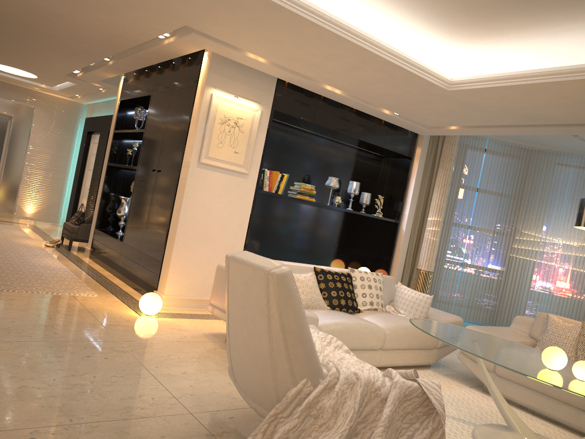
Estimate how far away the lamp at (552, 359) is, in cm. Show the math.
Edges: (541, 358), (567, 358)
Actual span ≈ 16.3 cm
Span in the image = 567 − 541 = 26 px
Focal length ≈ 510 px
Distance from the camera = focal length × actual span / span in the image = 510 × 16.3 / 26 = 319.7 cm
